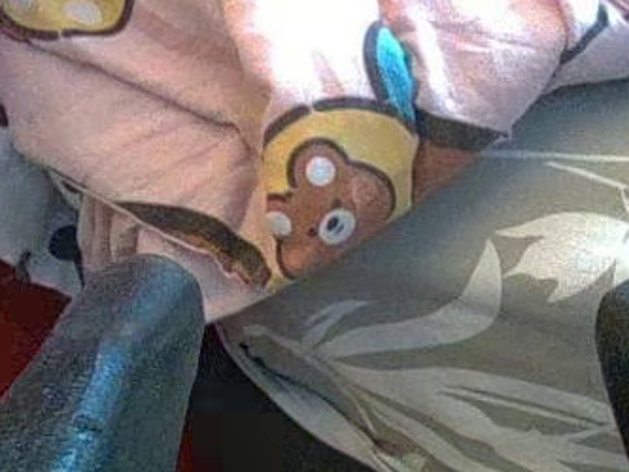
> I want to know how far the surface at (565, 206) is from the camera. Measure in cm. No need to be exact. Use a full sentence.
The camera is separated from the surface at (565, 206) by 28cm.
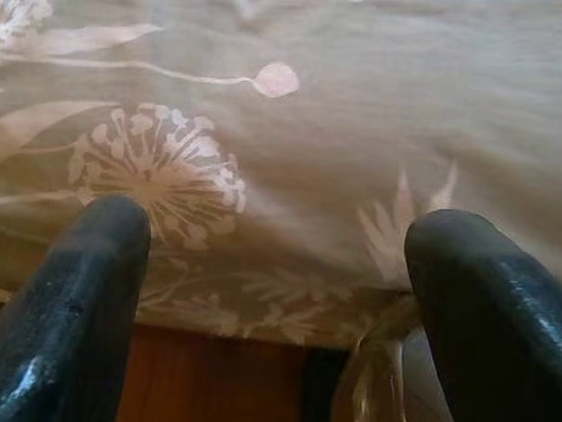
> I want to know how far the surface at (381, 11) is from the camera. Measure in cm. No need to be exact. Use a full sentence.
The camera is separated from the surface at (381, 11) by 23cm.
